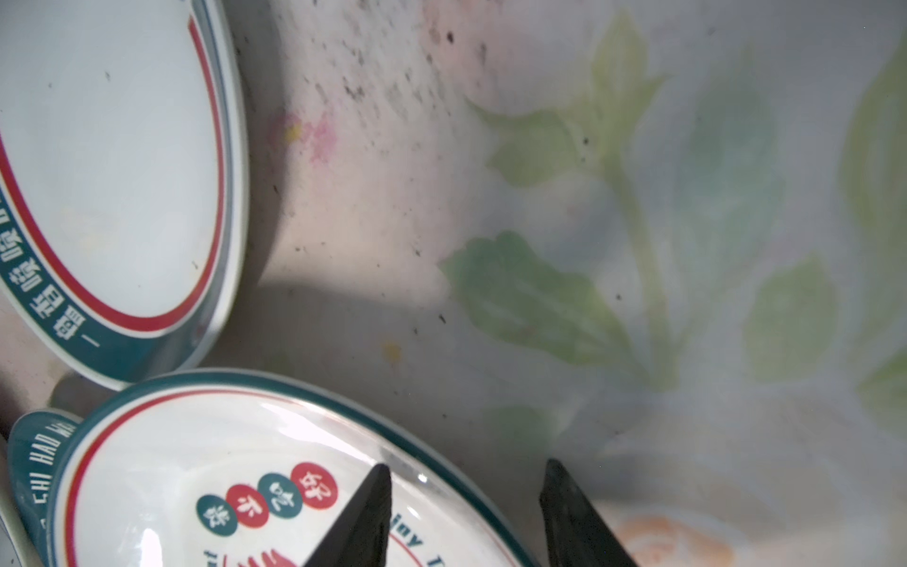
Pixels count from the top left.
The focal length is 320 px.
Only counting the approach direction, the lettered plate seen at (124, 168) is forward of the fingertip plane by 0.069 m.
Seen from the hand camera, aiming at the lettered plate seen at (124, 168) calls for a shift up.
The lateral shift required before the jaws line up with the lettered plate seen at (124, 168) is 0.132 m to the left.
